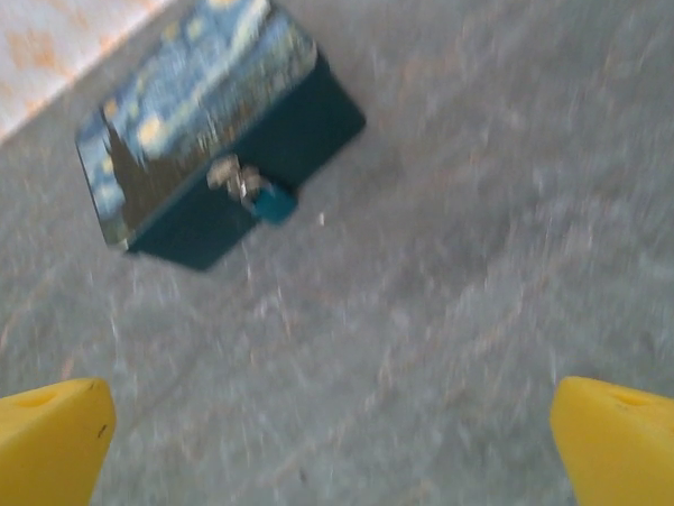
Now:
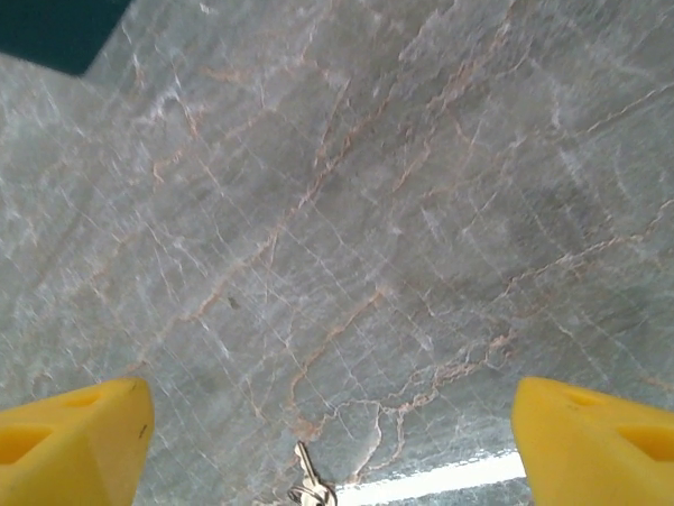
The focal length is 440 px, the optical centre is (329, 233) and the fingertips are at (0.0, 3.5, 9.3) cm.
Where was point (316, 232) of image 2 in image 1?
[377, 428]
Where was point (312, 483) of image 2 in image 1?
out of view
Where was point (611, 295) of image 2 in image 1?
out of view
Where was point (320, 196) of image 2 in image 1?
[382, 403]
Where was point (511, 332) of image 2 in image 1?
out of view
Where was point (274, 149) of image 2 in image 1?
[349, 360]
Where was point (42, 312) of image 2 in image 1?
[128, 457]
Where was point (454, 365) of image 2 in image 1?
out of view
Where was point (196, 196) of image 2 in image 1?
[283, 383]
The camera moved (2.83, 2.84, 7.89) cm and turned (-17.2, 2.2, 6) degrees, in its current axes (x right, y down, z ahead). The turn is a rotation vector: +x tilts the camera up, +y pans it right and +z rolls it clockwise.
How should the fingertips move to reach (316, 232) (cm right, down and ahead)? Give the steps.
Same point in image 1: (377, 428)
Lens distortion: small
Corrected for the turn = (377, 428) rotated by (17.2, -2.2, -6) degrees = (369, 280)
Shift in x = 369 - 316 = 53 px
Pixels from centre = 369 - 329 = 40 px
Depth = (focal length * move right - pixels from centre * move ahead) / shift = (440 * 2.83 - 40 * 7.89) / 53 = (1245.2 - 315.6) / 53 = 929.6 / 53 = 17.5 cm
Right of the camera = (x - centre x) * depth / focal length = (316 - 329) * 17.5 / 440 = -0.5 cm
Down from the camera = (y - centre y) * depth / focal length = (232 - 233) * 17.5 / 440 = 0.0 cm
Offset = (right, down, depth) - fingertips = (-0.5, 0.0, 17.5) - (0.0, 3.5, 9.3) = (-0.5, -3.5, 8.2) cm
Between the fingers? no
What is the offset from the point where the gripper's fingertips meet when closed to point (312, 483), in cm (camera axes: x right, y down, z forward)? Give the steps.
Same point in image 1: out of view, so can't triangulate
Depth: about 17.7 cm
Right of the camera = (x - centre x) * depth / focal length = (312 - 329) * 17.7 / 440 = -0.7 cm
Down from the camera = (y - centre y) * depth / focal length = (483 - 233) * 17.7 / 440 = 10.1 cm
Offset = (right, down, depth) - fingertips = (-0.7, 10.1, 17.7) - (0.0, 3.5, 9.3) = (-0.7, 6.6, 8.4) cm
Between the fingers? no
